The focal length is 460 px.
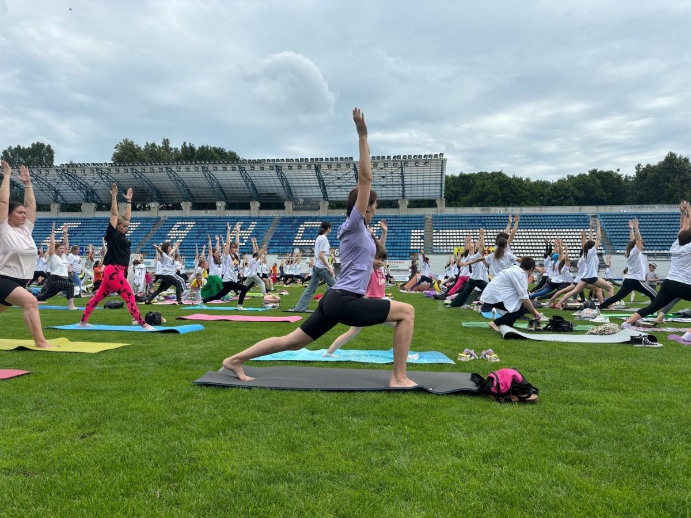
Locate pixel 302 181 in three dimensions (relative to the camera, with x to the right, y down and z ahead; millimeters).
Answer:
(-4362, -7876, 47281)

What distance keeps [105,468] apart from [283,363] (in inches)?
128

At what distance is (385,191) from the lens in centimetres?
4788

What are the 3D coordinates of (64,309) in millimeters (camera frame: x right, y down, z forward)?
(-8009, 1438, 13266)

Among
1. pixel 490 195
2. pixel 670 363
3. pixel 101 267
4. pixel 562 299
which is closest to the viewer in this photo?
pixel 670 363

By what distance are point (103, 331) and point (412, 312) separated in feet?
21.8

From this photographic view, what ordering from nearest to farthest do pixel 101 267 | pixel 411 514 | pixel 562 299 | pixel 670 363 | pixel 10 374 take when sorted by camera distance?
pixel 411 514 → pixel 10 374 → pixel 670 363 → pixel 562 299 → pixel 101 267

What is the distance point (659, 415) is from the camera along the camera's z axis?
3873 mm

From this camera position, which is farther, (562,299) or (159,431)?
(562,299)

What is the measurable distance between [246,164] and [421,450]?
44.5 m

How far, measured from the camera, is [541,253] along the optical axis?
128ft

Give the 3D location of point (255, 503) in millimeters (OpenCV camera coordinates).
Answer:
(-478, 1306, 2484)

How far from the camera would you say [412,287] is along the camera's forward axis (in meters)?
24.5

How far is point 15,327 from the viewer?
895 centimetres

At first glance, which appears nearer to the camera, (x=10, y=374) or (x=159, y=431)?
(x=159, y=431)

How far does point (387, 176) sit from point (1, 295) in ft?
133

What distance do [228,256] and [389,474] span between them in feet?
37.7

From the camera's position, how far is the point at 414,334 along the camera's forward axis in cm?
845

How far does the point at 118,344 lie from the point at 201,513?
17.7 feet

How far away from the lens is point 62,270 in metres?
12.8

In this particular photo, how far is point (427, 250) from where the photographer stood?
138 feet

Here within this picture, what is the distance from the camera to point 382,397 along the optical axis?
4371 millimetres

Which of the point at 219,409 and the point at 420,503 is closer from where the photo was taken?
the point at 420,503
